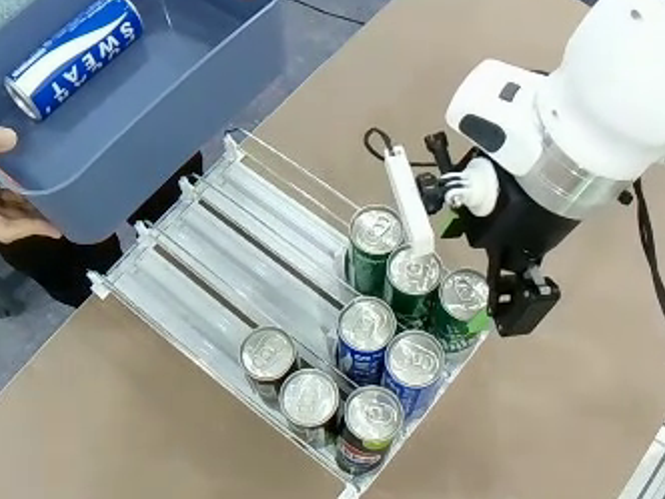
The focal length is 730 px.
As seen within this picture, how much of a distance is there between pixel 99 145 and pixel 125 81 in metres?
0.076

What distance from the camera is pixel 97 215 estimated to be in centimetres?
57.1

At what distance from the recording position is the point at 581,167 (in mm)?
423

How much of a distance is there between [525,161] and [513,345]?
0.361 meters

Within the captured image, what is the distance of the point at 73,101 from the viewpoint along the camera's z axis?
0.648 m

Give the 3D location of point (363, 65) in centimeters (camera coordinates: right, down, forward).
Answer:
(4.2, -24.3, 93.0)

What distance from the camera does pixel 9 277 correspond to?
1.685 meters

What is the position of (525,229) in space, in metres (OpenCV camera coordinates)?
(0.133, -0.015, 0.486)

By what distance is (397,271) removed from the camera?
64.5cm

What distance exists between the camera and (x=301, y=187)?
84.7 cm

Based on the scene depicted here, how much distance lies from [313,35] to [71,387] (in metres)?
1.668

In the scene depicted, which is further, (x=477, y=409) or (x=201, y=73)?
(x=477, y=409)

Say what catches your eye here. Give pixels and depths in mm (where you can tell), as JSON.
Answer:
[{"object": "blue bin", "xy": [173, 83]}, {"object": "dispenser", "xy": [185, 245], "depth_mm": 813}]

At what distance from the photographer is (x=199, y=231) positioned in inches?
32.31

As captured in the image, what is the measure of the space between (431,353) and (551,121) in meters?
0.257

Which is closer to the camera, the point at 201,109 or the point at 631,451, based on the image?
the point at 201,109

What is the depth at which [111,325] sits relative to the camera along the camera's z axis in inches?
30.57
